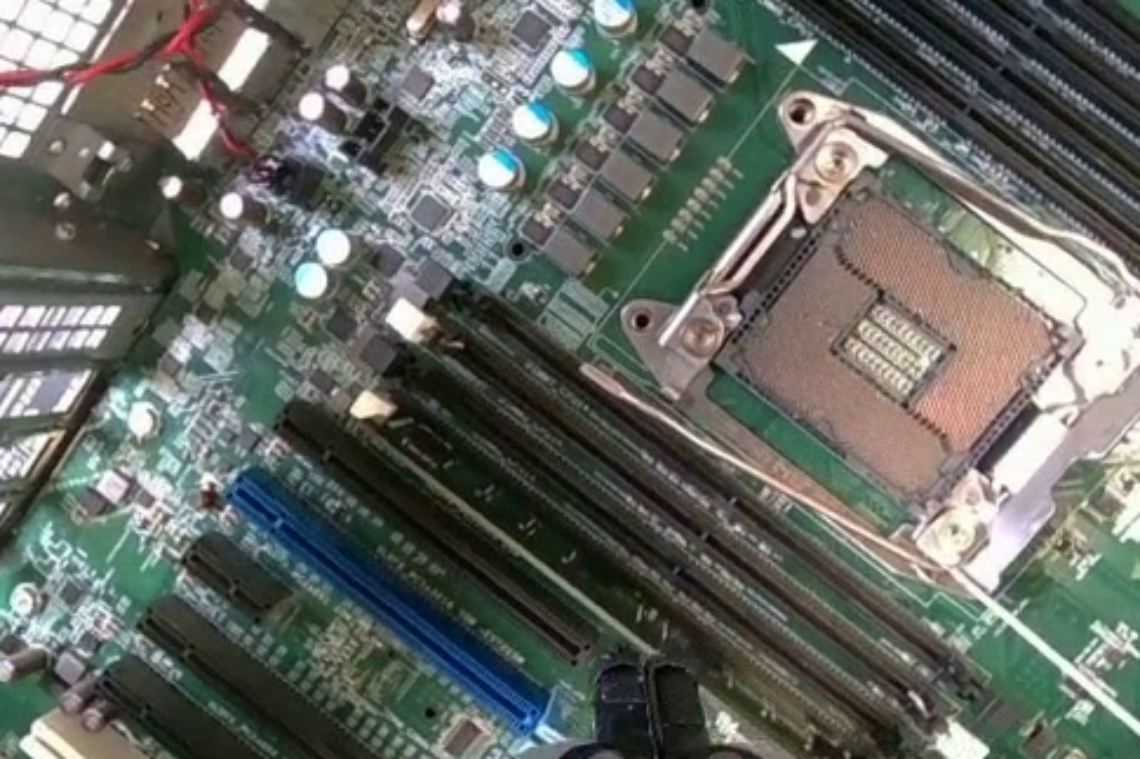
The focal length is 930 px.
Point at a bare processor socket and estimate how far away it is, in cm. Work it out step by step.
Position in the image: (894, 346)
Edge pixels: (787, 265), (1002, 429)
Span in the image = sqrt((1002 - 787)**2 + (429 - 265)**2) = 270 px
Physical span ~ 5.8 cm
Distance = focal length * physical span / span in the image = 930 * 5.8 / 270 = 20.0 cm
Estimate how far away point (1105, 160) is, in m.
0.186
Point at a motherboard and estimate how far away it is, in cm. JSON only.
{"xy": [530, 158], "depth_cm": 20.6}
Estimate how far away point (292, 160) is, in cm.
19.8
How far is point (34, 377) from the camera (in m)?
0.198
